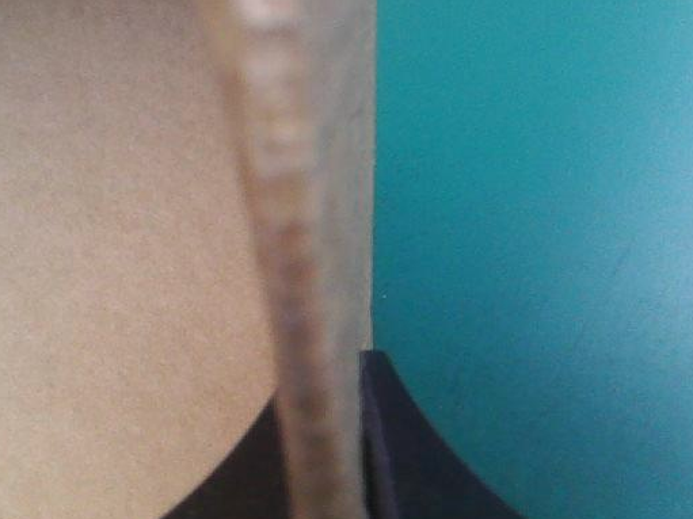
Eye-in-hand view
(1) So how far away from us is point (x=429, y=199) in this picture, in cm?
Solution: 43.2 centimetres
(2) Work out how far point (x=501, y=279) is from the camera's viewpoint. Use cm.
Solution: 39.4 centimetres
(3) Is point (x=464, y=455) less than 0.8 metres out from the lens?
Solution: yes
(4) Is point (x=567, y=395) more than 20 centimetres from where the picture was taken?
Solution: yes
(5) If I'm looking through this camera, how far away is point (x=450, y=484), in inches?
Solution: 3.1 inches
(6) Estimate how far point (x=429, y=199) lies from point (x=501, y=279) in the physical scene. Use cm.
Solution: 7.3 centimetres
